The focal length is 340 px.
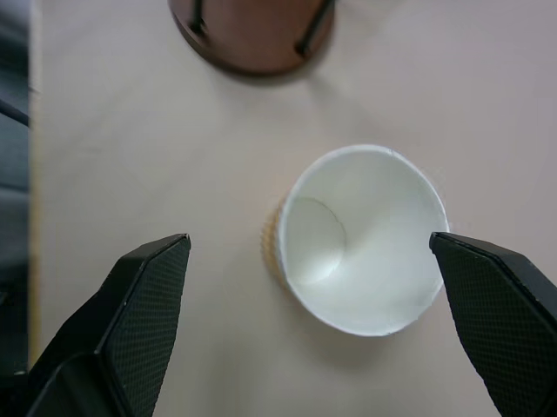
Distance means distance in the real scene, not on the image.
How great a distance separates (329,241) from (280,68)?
113 mm

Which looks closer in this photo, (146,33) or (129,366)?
(129,366)

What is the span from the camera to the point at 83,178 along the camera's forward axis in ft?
0.612

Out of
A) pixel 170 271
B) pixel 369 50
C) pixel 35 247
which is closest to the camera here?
pixel 170 271

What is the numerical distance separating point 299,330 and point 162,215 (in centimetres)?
10.3

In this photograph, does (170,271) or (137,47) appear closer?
(170,271)

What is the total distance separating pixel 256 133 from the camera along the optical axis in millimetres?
212

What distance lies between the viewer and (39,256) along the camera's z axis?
179 mm

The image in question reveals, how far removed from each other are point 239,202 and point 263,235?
2.4 cm

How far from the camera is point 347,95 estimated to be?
0.230 meters

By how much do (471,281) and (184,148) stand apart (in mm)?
164

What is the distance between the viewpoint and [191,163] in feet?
0.659

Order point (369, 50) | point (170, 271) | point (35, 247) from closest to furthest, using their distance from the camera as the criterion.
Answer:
point (170, 271), point (35, 247), point (369, 50)

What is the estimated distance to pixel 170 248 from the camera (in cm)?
8.7

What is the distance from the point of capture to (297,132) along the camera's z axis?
21.9 centimetres

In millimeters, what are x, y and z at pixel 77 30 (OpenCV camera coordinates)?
(-112, -102, 193)

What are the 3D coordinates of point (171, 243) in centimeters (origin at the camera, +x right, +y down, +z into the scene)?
(-2.7, 0.9, 9.0)

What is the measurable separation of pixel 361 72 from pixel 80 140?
0.182 metres

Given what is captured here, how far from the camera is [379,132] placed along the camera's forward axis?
0.764ft

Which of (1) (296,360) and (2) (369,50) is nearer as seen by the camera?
(1) (296,360)

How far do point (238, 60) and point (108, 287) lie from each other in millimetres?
176

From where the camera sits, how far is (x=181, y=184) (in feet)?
0.649

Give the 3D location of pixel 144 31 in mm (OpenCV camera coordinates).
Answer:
(-77, -105, 201)
